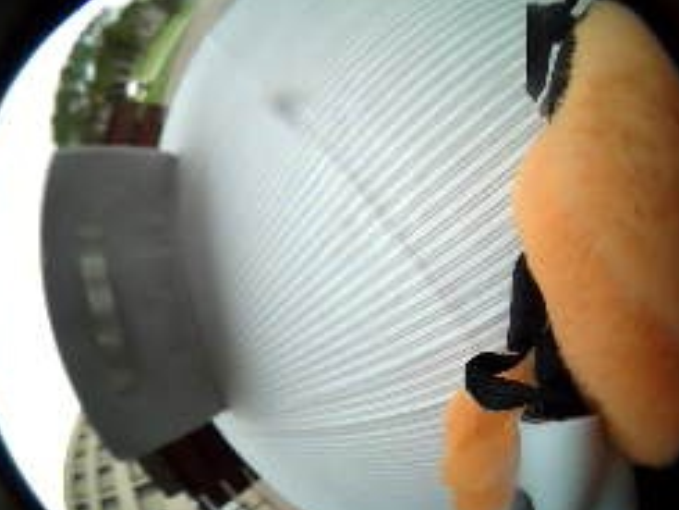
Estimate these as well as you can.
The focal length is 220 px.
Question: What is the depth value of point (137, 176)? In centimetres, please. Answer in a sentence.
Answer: I'd say 14.3 cm.

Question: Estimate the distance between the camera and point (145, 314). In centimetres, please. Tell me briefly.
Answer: About 14.6 cm.

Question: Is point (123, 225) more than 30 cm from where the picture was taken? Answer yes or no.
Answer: no

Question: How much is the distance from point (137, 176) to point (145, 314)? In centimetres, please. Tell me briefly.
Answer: Close to 13.4 cm.

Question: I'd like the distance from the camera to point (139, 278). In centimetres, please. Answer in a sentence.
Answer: That's 14.6 cm.

